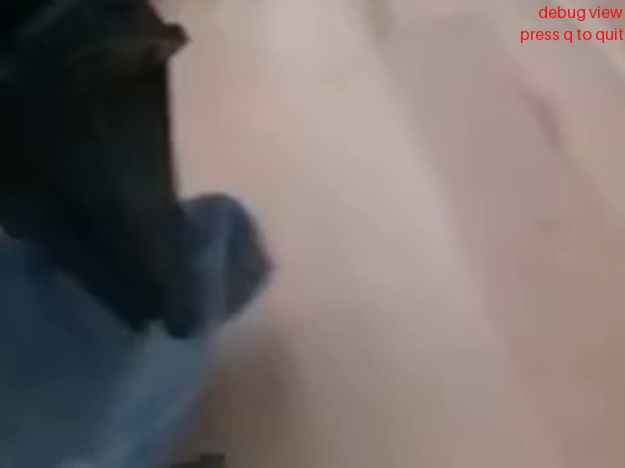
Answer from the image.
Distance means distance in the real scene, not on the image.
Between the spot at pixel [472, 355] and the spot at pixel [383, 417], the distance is 4 cm.
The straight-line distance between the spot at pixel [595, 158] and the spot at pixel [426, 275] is 8 cm.
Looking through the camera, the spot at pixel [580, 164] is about 37 cm away.
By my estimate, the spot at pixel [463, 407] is 30 cm from the camera.
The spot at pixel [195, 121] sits 47 cm from the camera.
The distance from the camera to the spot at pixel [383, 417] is 31 cm.
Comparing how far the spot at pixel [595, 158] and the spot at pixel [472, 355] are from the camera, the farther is the spot at pixel [595, 158].
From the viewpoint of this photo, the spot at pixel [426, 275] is 35 cm away.
